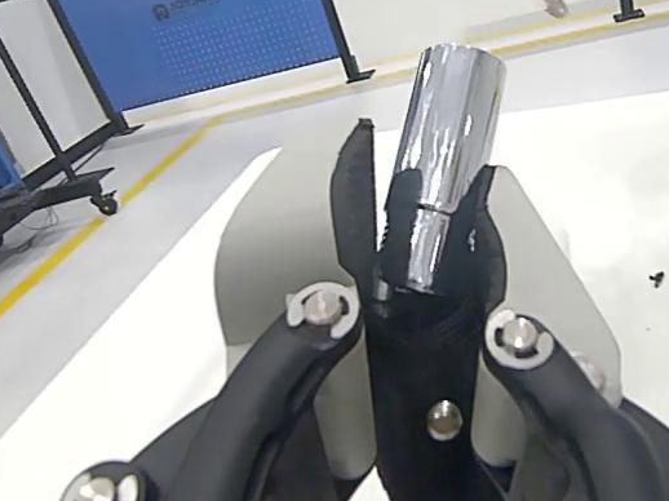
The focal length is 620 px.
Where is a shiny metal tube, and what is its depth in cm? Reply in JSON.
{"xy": [444, 134], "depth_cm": 12.7}
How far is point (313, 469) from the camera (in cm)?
8.4
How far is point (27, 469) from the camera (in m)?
0.352
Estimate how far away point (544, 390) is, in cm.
8.1
